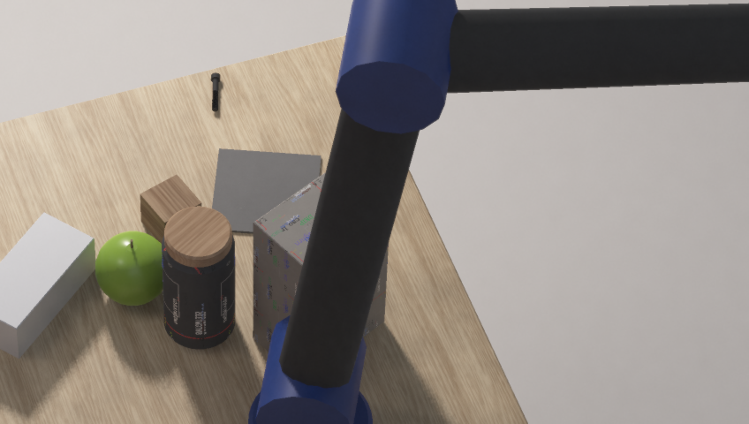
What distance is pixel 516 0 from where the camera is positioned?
14.116ft

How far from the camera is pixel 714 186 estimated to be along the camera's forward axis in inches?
162.55

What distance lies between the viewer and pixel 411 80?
267.2 centimetres

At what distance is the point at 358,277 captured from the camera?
2904 mm

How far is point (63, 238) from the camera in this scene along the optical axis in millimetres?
3228

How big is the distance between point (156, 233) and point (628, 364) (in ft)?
2.808

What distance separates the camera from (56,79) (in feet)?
13.787

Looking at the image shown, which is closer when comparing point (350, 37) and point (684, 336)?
point (350, 37)

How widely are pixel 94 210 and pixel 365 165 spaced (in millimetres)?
588

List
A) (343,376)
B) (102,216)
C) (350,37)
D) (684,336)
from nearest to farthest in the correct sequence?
1. (350,37)
2. (343,376)
3. (102,216)
4. (684,336)

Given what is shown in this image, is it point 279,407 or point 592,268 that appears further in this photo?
point 592,268

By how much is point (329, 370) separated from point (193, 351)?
0.782 ft

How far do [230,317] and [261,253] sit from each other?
0.355ft

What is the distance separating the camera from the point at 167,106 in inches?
133.52

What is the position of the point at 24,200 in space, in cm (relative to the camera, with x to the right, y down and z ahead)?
(-33.3, -1.1, 331.5)

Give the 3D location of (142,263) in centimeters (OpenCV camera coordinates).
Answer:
(-21.2, 4.7, 319.7)

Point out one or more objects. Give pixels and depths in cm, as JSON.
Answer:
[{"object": "bolt", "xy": [215, 91], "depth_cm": 339.5}, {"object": "jar", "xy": [199, 277], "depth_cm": 312.0}]

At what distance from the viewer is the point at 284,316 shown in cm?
314.2
